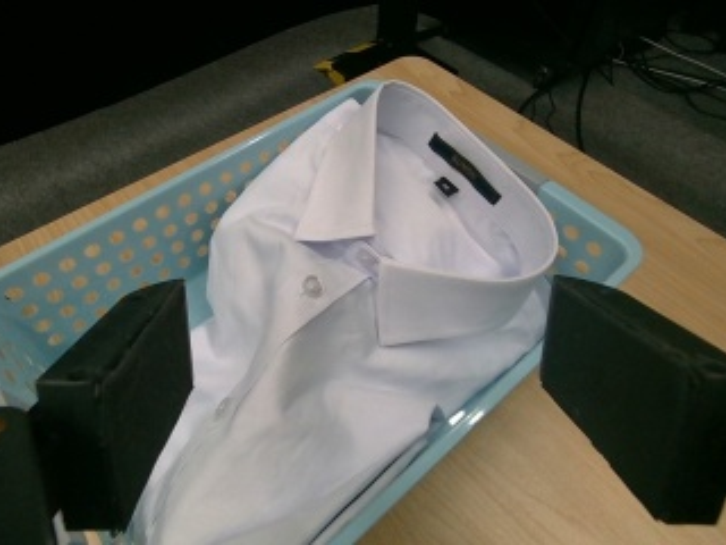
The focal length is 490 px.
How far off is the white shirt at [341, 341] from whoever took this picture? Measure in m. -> 0.26 meters
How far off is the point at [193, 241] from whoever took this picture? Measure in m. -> 0.32 meters
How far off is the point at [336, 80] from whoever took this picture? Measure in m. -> 1.56 meters
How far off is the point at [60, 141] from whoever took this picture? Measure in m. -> 1.36 meters
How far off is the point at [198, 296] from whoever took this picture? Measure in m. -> 0.33 meters
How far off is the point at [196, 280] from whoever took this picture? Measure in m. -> 0.33 meters
